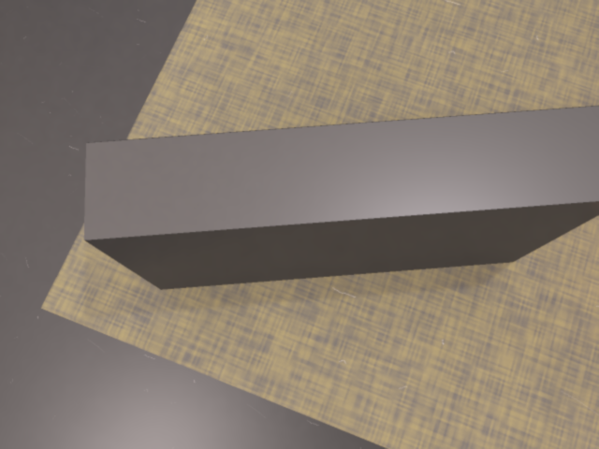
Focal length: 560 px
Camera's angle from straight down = 15 degrees
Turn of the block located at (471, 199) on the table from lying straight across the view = 5 degrees
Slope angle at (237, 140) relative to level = 0 degrees
